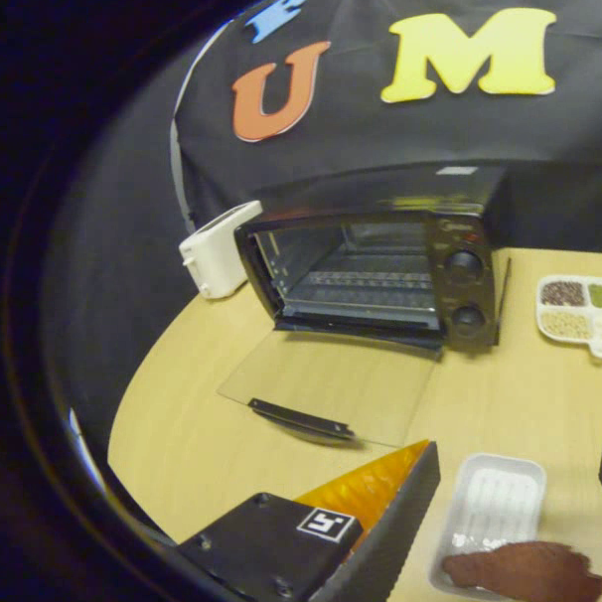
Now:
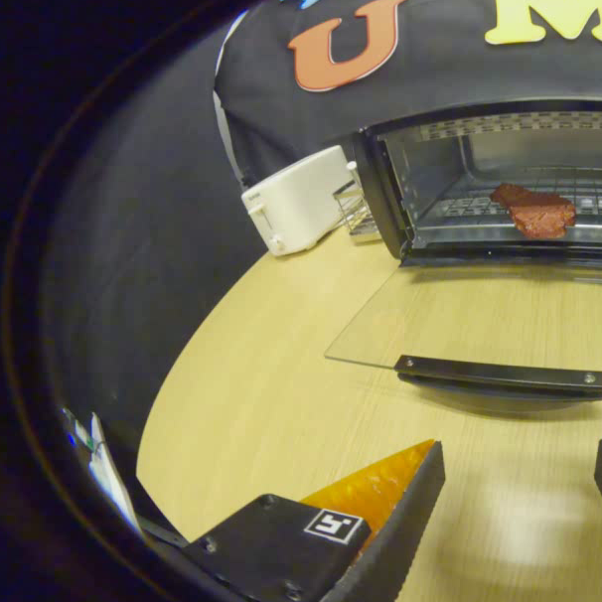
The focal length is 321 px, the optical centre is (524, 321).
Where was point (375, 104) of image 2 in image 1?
[290, 161]
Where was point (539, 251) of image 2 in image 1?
[364, 325]
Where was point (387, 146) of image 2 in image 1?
[258, 240]
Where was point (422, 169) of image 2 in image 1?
[292, 250]
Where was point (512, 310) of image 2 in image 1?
[334, 371]
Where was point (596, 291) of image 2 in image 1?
[396, 359]
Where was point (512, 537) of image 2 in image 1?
hidden
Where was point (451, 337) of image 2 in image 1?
[295, 388]
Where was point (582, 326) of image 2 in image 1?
[373, 388]
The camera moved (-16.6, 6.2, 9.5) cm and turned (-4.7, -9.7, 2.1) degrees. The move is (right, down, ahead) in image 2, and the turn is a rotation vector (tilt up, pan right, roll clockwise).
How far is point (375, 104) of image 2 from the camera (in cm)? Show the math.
Same point in image 1: (290, 161)
Lens distortion: too large to triangulate
Depth by eye ≈ 46.8 cm
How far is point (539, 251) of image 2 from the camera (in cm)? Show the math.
Same point in image 1: (364, 325)
Lens distortion: too large to triangulate
Depth by eye ≈ 32.1 cm
